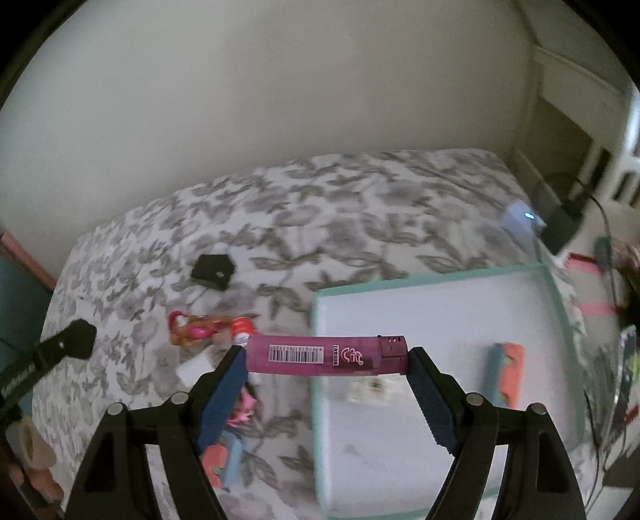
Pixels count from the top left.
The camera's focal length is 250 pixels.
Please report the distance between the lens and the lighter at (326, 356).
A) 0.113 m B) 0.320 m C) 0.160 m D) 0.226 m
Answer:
A)
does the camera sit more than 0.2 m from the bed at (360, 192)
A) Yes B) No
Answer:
A)
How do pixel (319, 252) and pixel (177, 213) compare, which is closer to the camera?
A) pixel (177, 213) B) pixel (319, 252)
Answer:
B)
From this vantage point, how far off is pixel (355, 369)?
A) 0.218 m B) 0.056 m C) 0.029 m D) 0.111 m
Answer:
D)
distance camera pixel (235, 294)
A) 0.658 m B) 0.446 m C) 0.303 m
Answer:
C)
